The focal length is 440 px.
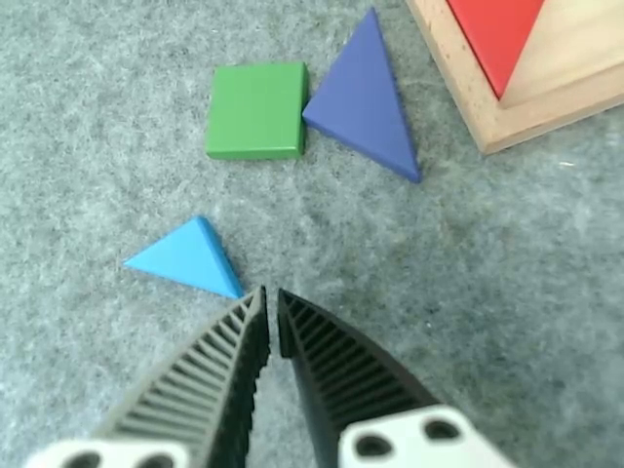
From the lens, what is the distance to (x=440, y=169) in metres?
0.158

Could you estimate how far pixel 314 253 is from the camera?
0.530ft

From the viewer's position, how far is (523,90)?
0.499 ft

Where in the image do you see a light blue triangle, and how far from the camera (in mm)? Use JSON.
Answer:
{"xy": [186, 257], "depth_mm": 166}

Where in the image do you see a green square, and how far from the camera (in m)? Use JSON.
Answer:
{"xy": [255, 109], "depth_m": 0.172}

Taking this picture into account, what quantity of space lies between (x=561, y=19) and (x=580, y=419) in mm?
135

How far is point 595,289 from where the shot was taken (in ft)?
0.481

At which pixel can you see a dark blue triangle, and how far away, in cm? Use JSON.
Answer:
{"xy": [366, 97], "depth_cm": 16.4}

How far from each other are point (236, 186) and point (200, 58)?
65 mm

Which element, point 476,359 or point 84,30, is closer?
point 476,359

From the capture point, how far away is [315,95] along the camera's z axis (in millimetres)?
169

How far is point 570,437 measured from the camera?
142 millimetres

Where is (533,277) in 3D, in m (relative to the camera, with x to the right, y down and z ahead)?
(0.078, 0.016, 0.150)

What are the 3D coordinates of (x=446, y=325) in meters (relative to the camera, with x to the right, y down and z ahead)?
(0.049, 0.033, 0.152)

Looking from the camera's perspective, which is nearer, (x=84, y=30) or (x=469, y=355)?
(x=469, y=355)

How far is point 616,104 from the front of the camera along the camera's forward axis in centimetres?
14.7

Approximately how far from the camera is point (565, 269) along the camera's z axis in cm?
14.8

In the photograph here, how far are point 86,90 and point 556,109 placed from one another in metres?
0.189

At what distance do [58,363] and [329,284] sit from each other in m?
0.111
